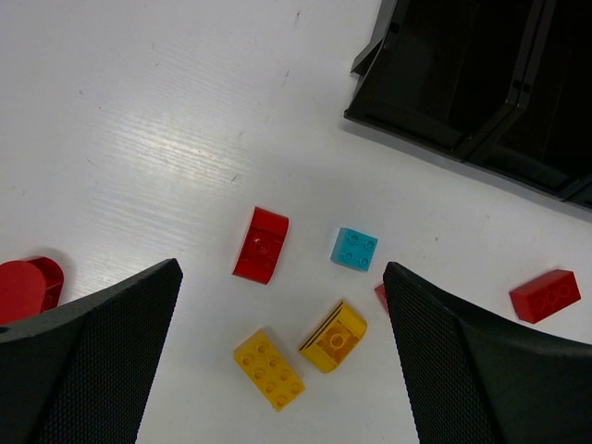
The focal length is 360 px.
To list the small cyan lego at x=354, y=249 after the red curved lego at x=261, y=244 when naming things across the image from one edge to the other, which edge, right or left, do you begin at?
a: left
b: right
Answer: a
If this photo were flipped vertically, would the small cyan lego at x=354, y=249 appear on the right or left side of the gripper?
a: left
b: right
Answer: b
